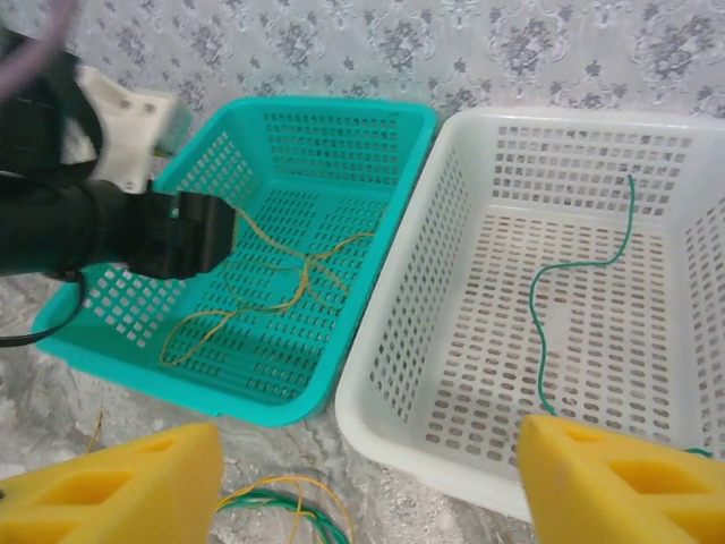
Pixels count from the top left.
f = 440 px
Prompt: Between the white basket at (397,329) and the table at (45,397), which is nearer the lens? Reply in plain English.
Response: It looks like the white basket is nearer.

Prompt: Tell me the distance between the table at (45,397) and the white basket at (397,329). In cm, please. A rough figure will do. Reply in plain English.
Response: About 37 centimetres.

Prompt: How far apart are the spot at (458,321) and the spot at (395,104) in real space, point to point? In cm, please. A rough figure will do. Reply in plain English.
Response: Straight line: 23 centimetres.

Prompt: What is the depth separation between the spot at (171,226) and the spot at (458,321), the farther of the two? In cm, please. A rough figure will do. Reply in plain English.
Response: That's about 10 centimetres.

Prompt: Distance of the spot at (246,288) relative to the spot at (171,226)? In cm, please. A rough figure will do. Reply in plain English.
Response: ~18 centimetres

